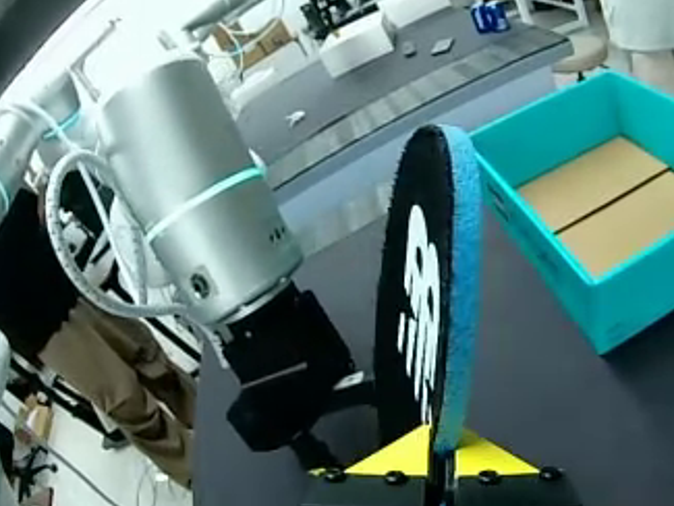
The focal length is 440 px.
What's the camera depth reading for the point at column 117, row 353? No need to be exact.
Somewhere near 5 feet.
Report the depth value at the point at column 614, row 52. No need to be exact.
Depth: 8 feet.
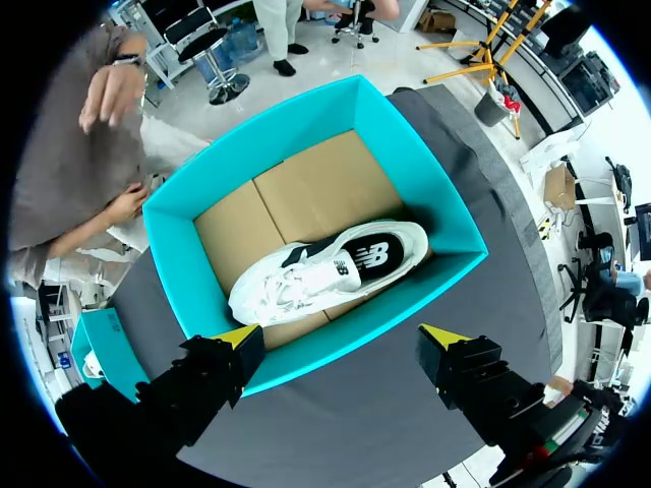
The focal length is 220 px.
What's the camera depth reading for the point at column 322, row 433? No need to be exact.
Somewhere near 1 foot.
